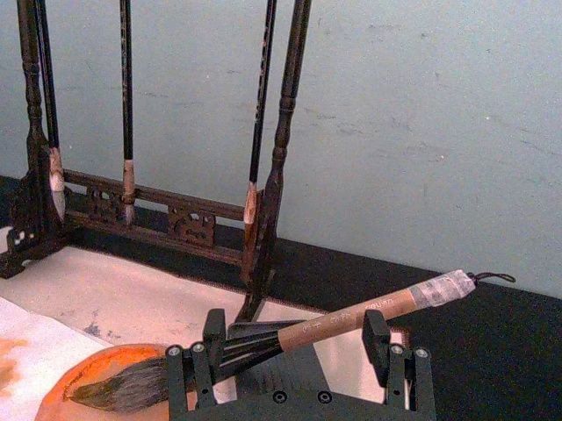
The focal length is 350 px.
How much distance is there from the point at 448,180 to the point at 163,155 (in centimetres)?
40.2

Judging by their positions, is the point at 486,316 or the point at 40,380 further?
the point at 486,316

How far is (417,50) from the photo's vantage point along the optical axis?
0.395m

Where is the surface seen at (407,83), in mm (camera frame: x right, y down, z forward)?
(153, -152, 409)

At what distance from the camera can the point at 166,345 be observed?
0.973ft

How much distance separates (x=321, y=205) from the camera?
0.488 metres

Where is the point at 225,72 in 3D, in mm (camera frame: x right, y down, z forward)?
(-71, -184, 458)

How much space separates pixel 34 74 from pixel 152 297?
0.242 metres

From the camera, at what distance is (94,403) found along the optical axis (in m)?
0.220

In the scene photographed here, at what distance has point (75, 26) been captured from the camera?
48.7 cm

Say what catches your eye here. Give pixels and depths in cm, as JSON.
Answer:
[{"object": "inkstone", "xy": [80, 373], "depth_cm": 23.9}, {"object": "brush", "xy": [351, 320], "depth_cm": 20.0}]

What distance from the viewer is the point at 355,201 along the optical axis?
475mm

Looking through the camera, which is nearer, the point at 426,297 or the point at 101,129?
the point at 426,297

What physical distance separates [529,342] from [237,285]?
1.026ft

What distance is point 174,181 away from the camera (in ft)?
1.756

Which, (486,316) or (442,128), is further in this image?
(442,128)

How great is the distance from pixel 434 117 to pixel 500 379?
0.285 meters

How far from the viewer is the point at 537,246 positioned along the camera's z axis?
1.434 ft
